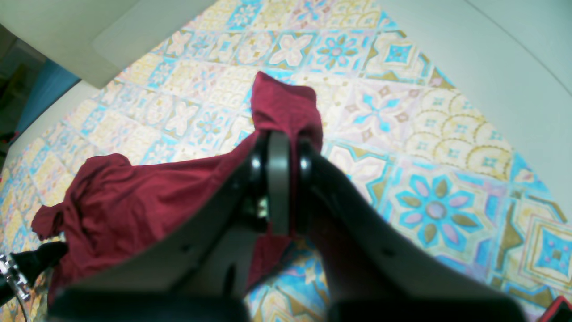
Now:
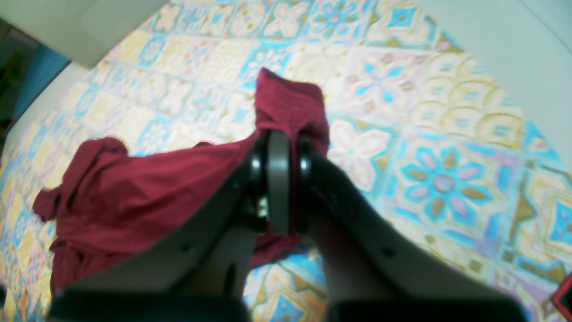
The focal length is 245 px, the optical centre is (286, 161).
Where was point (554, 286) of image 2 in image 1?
[541, 310]
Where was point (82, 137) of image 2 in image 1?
[87, 154]
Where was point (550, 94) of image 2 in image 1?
[533, 129]
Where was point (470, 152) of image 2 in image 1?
[460, 181]
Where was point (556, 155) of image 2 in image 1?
[543, 187]
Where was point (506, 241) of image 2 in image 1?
[495, 267]
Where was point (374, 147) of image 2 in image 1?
[371, 174]
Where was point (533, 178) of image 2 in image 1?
[520, 207]
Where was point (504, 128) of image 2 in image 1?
[492, 160]
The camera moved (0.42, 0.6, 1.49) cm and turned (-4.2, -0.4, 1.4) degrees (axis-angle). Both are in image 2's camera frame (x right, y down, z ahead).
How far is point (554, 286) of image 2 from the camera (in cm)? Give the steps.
In image 1: (541, 310)
Lens distortion: too large to triangulate
Depth ≈ 16.7 cm
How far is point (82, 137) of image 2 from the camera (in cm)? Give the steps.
In image 1: (87, 154)
Lens distortion: small
Corrected for the turn = (87, 154) rotated by (4.2, 0.4, -1.4) degrees = (89, 141)
Parallax in x = 89 - 82 = 7 px, too small to triangulate
Depth ≈ 57.6 cm
